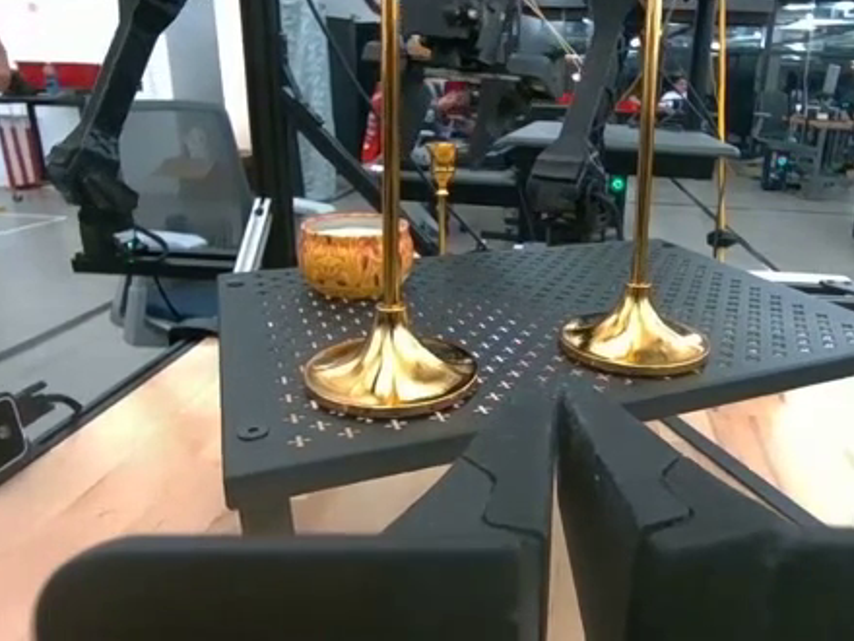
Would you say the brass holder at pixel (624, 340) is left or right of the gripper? right
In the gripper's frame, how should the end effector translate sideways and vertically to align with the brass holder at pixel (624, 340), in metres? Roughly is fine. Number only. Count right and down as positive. [0.04, 0.06]
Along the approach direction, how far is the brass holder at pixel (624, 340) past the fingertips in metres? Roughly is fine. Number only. 0.15
